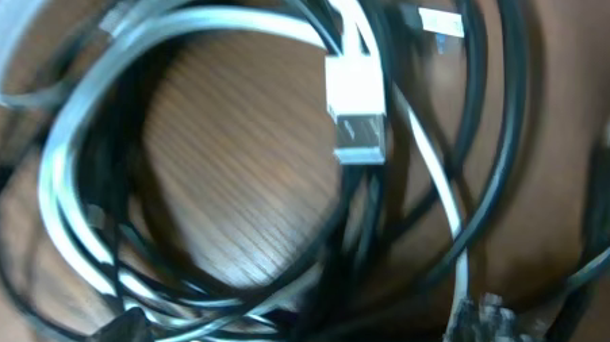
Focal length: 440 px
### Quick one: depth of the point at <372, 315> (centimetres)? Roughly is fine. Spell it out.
thirteen centimetres

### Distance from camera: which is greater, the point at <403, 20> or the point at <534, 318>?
the point at <403, 20>

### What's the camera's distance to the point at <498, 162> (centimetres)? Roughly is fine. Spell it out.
thirteen centimetres

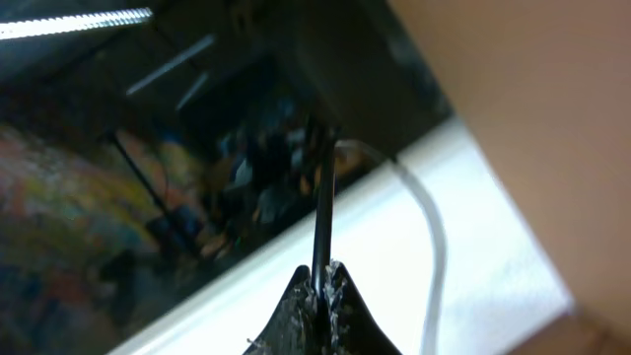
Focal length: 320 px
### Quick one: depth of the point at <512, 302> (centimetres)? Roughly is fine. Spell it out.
fifty-three centimetres

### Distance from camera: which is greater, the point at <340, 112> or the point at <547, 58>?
the point at <340, 112>

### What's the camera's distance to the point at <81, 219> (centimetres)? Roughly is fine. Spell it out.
one hundred sixty-eight centimetres

